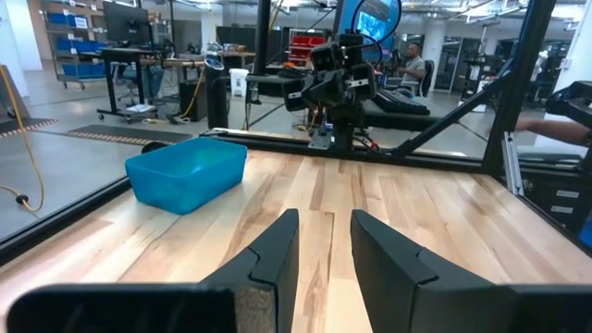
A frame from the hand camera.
1. does the gripper need to shift left to line up with the blue bin at (171, 178)
Yes.
2. Estimate the camera's range to the blue bin at (171, 178). Answer in millimeters. No need to be exact.
436mm.
